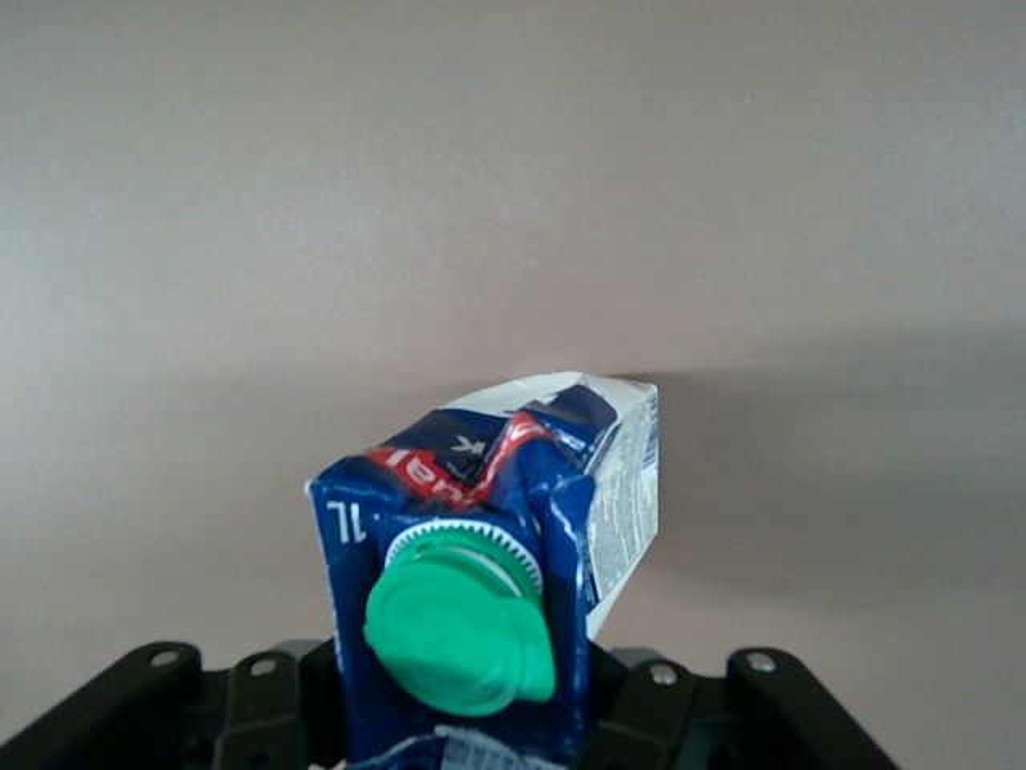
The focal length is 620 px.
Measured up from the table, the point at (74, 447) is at 0.000 m.
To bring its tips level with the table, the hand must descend 0.140 m.
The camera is 0.285 m above the table.
